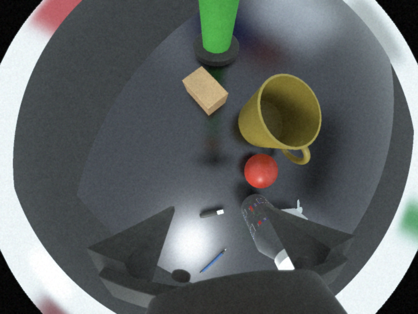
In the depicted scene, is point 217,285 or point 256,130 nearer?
point 217,285

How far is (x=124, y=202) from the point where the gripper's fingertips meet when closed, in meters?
0.252

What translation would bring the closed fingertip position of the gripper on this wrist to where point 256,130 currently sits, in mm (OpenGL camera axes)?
(48, 77, -53)

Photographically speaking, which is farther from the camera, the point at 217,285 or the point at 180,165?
the point at 180,165

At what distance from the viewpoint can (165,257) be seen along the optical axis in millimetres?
275

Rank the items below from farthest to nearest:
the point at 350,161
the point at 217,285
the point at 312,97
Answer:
1. the point at 350,161
2. the point at 312,97
3. the point at 217,285

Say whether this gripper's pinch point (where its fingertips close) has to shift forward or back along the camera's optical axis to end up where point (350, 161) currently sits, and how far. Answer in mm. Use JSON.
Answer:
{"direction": "forward", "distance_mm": 132}

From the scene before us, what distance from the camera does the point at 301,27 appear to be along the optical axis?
0.702ft

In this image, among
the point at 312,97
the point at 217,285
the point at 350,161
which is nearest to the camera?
the point at 217,285

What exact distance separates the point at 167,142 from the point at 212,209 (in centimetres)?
15.0

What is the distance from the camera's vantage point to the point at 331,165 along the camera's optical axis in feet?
0.812

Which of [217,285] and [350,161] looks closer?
[217,285]

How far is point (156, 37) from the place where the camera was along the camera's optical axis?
86.0cm

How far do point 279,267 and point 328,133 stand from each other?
0.971 ft

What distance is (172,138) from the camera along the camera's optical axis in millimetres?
249

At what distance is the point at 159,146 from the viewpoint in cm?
25.1

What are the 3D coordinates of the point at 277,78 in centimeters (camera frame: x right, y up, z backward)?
(8.2, 9.3, -13.8)

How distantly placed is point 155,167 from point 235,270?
12.52 inches

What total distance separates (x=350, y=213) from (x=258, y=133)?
1.434ft

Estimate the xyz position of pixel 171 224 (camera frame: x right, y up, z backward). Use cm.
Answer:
(-7.7, -13.9, -26.5)

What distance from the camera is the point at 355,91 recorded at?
0.739 ft

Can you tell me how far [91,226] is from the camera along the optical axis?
103.7 cm

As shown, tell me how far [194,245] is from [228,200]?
0.133 metres

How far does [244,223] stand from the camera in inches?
10.31

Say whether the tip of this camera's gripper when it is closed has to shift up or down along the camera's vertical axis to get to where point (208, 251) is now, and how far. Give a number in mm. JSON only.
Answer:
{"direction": "down", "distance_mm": 165}

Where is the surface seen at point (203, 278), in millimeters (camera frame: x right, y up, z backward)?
(-16, -324, -280)

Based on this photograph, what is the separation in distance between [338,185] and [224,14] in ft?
1.387
